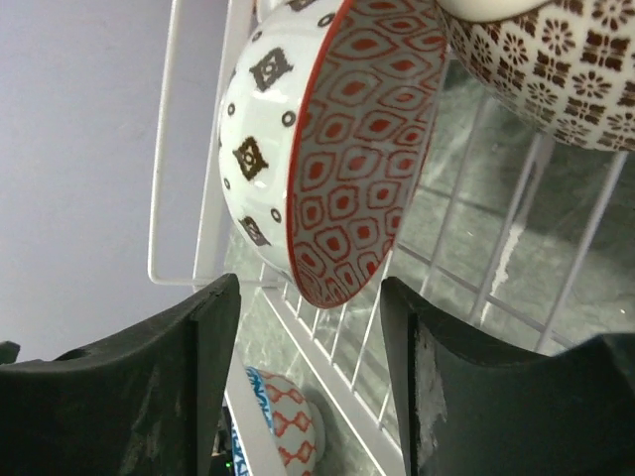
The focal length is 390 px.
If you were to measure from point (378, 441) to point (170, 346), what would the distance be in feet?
0.43

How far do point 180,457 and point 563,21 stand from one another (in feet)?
0.41

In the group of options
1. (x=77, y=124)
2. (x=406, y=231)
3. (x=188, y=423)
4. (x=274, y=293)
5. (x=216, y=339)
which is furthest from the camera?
(x=77, y=124)

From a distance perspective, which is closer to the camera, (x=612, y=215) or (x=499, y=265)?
(x=612, y=215)

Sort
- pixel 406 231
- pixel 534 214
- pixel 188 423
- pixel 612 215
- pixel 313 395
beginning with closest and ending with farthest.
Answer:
pixel 188 423
pixel 612 215
pixel 534 214
pixel 406 231
pixel 313 395

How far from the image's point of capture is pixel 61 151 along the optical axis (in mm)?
543

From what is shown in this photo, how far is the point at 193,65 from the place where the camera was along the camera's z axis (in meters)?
0.57

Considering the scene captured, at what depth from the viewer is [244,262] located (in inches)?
22.23

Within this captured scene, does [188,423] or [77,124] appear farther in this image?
[77,124]

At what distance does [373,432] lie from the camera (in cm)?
18.0

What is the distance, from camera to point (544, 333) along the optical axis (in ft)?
0.53

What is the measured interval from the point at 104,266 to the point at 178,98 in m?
0.29

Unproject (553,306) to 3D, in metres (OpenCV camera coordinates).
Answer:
(0.093, 0.029, 0.157)

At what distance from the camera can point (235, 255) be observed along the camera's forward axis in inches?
24.15

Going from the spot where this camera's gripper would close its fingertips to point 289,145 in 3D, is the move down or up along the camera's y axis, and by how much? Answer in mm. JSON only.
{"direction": "up", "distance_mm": 38}

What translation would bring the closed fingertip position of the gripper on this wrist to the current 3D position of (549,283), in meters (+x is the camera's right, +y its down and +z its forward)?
(0.096, 0.003, 0.010)

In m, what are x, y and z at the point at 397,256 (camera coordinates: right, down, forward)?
(0.047, 0.014, 0.254)

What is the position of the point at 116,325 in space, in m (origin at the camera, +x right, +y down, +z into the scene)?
(-0.362, 0.157, 0.671)

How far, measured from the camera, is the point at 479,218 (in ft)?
0.64

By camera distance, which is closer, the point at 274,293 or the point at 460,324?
the point at 460,324

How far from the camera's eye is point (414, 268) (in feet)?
0.78

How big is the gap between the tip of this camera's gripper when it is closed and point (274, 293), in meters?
0.16

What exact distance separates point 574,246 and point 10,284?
0.72m

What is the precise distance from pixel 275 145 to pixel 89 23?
0.56 metres

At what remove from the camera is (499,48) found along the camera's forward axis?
0.303 ft

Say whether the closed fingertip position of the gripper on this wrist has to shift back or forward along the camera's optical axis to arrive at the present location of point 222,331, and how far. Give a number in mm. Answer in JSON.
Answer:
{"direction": "back", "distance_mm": 31}

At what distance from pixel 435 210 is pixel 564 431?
189 mm
